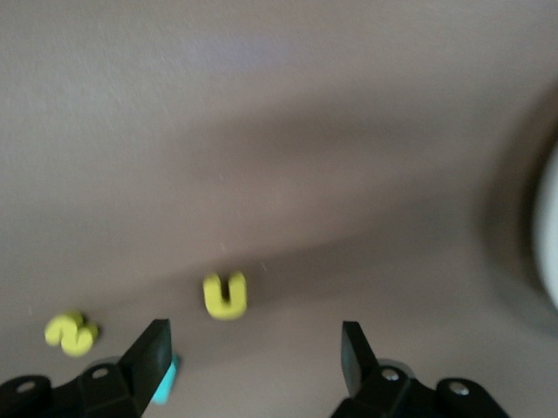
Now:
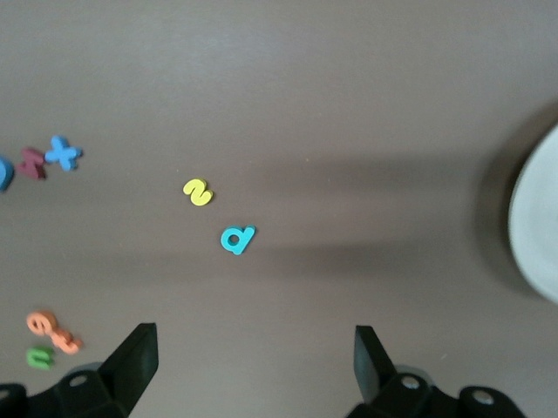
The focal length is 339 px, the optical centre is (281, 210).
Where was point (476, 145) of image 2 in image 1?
[470, 168]
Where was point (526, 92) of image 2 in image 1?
[525, 74]
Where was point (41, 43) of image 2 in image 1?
out of view
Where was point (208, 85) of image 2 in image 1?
[31, 179]
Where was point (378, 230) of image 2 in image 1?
[358, 318]
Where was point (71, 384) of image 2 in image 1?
on the gripper
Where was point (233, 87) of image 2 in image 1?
[72, 173]
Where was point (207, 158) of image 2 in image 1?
[71, 285]
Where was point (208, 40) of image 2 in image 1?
[3, 108]
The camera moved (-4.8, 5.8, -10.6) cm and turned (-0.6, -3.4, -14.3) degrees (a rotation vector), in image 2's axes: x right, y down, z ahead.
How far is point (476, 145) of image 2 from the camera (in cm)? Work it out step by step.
In image 1: (470, 168)
Lens distortion: small
With the camera's turn undone = (470, 168) rotated by (0.6, 3.4, 14.3) degrees = (502, 215)
Parallax in y = 215 - 145 = 70 px
Pixels from centre = 215 - 210 = 5 px
Depth = (focal length × move down - pixels from centre × move ahead) / parallax = (339 × 5.8 - 5 × (-10.6)) / 70 = (1966.2 - (-53)) / 70 = 2019.2 / 70 = 28.8 cm
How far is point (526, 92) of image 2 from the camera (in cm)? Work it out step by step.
In image 1: (525, 74)
Lens distortion: small
With the camera's turn undone = (525, 74) rotated by (0.6, 3.4, 14.3) degrees = (586, 134)
Parallax in x = 586 - 526 = 60 px
Pixels from centre = 586 - 281 = 305 px
Depth = (focal length × move right - pixels from centre × move ahead) / parallax = (339 × (-4.8) - 305 × (-10.6)) / 60 = (-1627.2 - (-3233)) / 60 = 1605.8 / 60 = 26.8 cm
